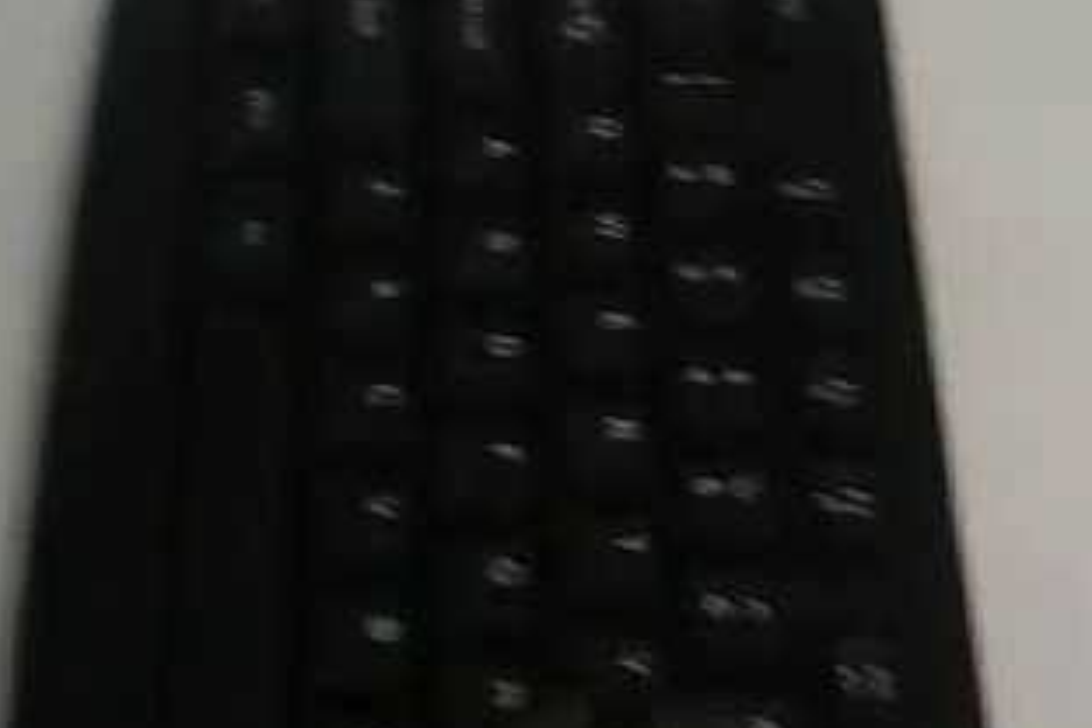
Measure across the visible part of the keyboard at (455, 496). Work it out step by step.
True span ≈ 14.5 cm
Endpoints: (28, 558), (939, 427)
Span in the image = sqrt((939 - 28)^2 + (558 - 427)^2) = 920 px
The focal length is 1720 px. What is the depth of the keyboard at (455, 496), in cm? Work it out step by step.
Depth = focal length * true span / span in the image = 1720 * 14.5 / 920 = 27.1 cm
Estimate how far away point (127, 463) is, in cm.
26.6
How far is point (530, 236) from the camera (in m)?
0.29
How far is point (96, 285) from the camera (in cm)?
28.0
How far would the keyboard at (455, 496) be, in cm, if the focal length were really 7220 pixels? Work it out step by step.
Depth = focal length * true span / span in the image = 7220 * 14.5 / 920 = 113.8 cm
